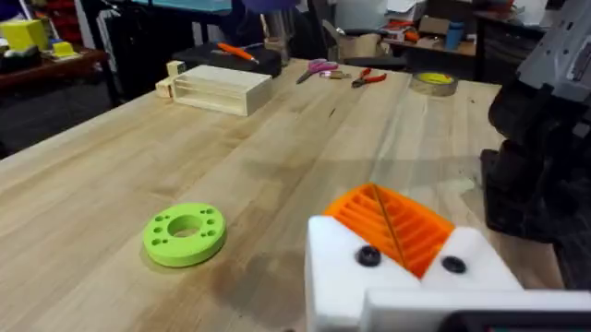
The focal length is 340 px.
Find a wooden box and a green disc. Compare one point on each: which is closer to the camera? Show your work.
Wooden box: pixel (217, 88), depth: about 68.4 cm
Green disc: pixel (186, 233), depth: about 39.1 cm
Compare the depths: 39.1 < 68.4
Closer to the camera: green disc
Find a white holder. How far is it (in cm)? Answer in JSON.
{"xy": [342, 278], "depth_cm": 10.4}
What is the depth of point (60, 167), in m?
0.512
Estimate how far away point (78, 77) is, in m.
3.385
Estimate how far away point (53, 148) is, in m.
0.558
